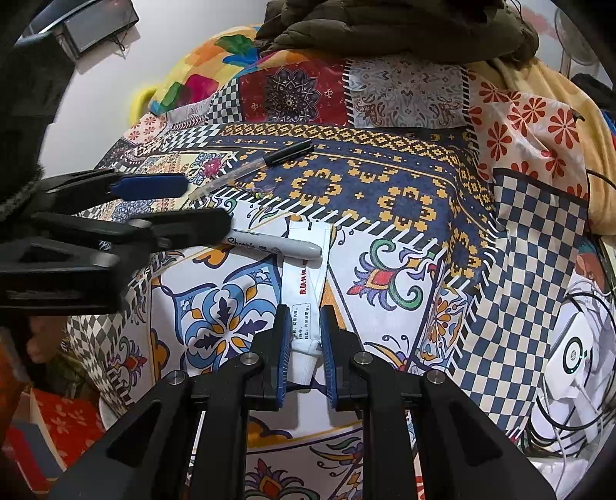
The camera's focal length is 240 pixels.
Checking the surface at (390, 372) against the surface at (305, 374), the one with less depth is the surface at (390, 372).
The surface at (210, 150) is more remote from the camera than the surface at (440, 363) by 0.12 metres.
Comparing how far the surface at (272, 430) and the surface at (177, 360) are from the camera, the nearer is the surface at (272, 430).
Looking through the camera, the surface at (268, 188) is about 0.19 metres away.
Straight-line distance, the surface at (210, 150) to the surface at (177, 360): 0.24 metres.
